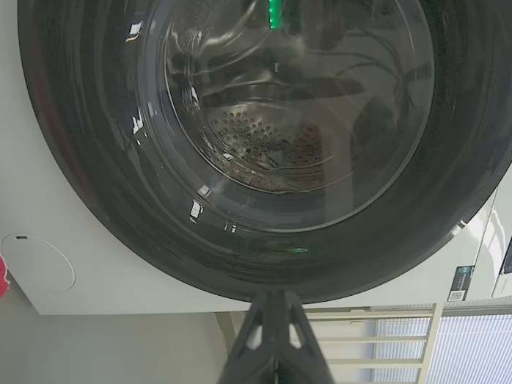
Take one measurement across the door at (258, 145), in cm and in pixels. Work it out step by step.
True size ≈ 44.3 cm
Opposite edges: (48, 145), (510, 145)
Size in the image = 510 - 48 = 462 px
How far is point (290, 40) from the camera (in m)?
0.356
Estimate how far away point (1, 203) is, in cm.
44.3
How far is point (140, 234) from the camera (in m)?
0.398
